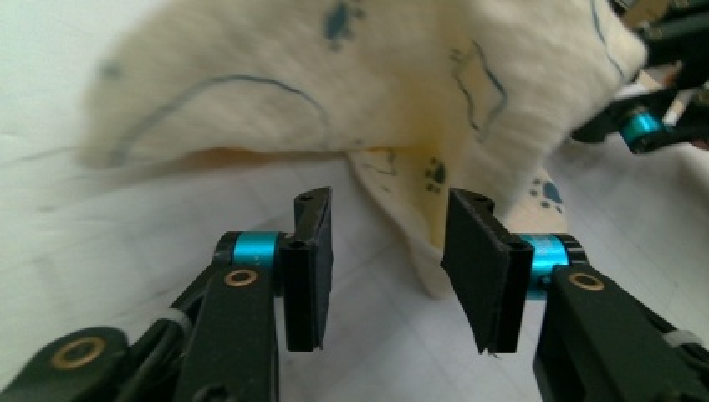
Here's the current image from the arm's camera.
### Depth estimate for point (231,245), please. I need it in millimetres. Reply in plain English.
Looks like 79 millimetres.

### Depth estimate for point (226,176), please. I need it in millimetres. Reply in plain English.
Looks like 126 millimetres.

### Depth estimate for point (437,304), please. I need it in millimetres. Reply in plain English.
Looks like 129 millimetres.

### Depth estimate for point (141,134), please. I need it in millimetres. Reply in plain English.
Looks like 91 millimetres.

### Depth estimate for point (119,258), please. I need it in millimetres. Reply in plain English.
Looks like 101 millimetres.

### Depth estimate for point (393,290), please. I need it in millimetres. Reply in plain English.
Looks like 126 millimetres.

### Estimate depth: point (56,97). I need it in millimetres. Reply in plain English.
I'd estimate 118 millimetres.

